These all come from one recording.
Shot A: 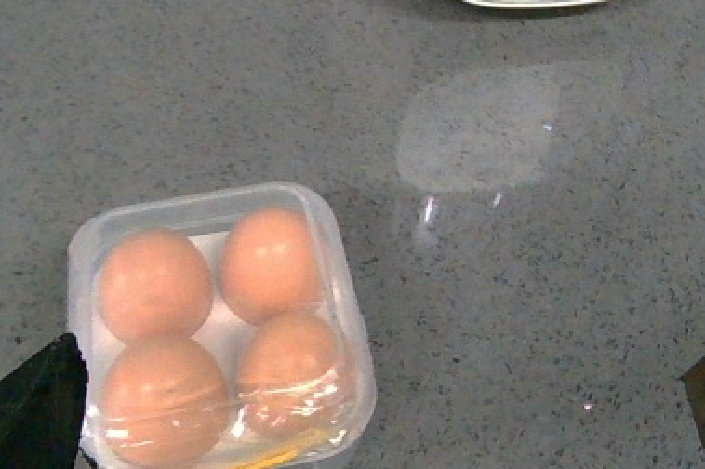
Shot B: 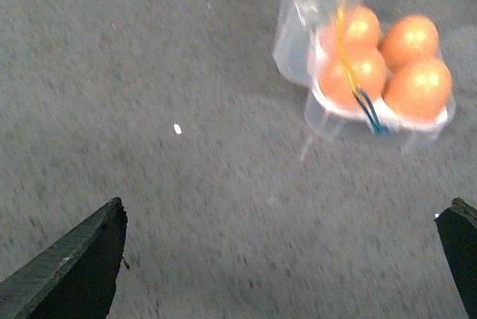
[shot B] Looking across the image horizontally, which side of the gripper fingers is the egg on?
Right.
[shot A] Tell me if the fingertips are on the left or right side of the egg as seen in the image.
Right.
